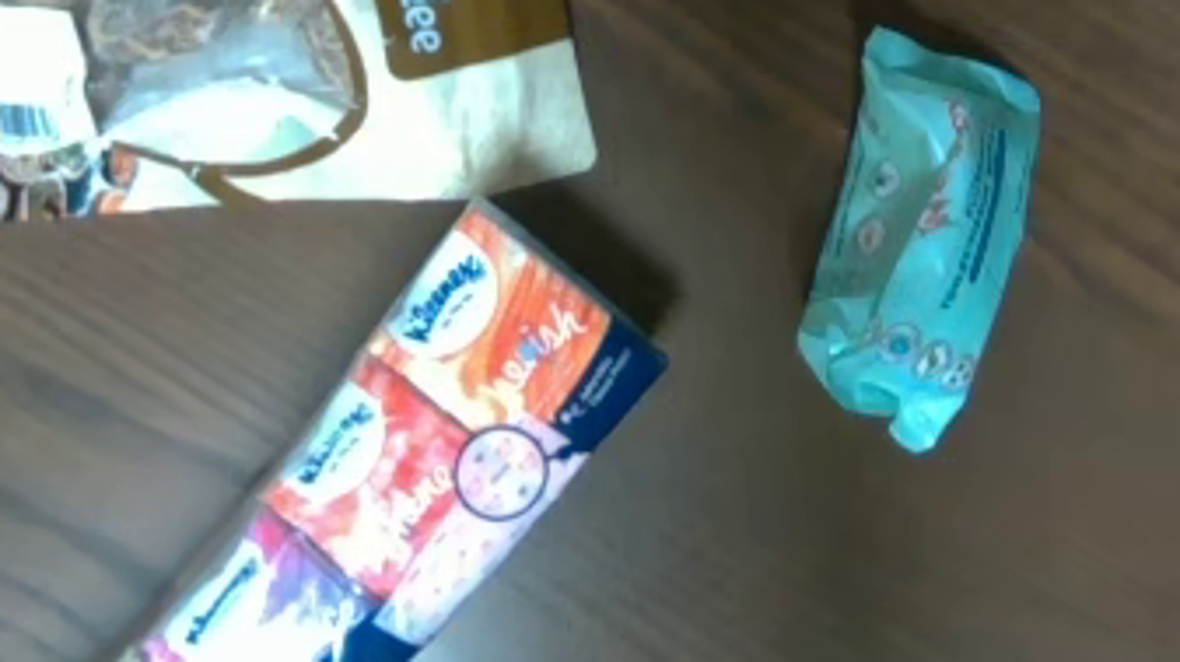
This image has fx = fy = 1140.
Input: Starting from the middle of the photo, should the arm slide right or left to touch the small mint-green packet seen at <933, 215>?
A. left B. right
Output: B.
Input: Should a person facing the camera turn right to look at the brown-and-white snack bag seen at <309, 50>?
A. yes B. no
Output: A.
